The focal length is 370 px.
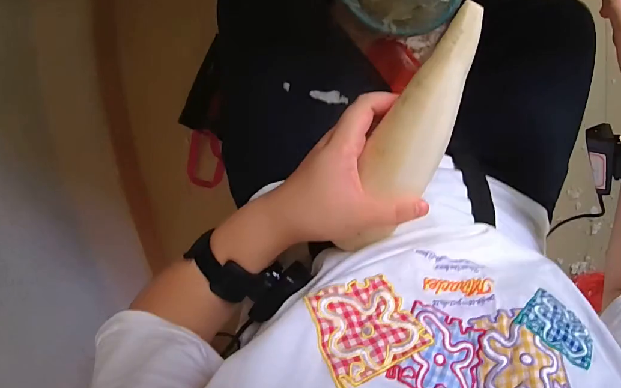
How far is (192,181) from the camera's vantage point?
3.637 feet

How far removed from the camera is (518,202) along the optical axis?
0.373m

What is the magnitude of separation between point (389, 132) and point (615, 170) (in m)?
0.239

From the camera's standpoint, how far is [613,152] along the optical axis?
260mm

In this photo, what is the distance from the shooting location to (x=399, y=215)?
0.257 metres

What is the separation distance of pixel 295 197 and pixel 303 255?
0.320 ft

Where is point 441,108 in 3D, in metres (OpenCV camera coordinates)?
(0.090, -0.058, 0.237)

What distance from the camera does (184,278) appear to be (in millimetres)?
301

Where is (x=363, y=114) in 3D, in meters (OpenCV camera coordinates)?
(0.039, -0.059, 0.269)

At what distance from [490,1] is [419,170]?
0.417m

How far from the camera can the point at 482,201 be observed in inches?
13.13

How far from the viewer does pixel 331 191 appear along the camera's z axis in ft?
0.855

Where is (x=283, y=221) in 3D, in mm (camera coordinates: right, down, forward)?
(-20, 20, 273)

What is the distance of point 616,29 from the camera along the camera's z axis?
0.202 m

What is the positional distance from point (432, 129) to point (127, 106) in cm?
105.4

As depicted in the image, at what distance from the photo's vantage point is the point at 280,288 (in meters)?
0.325
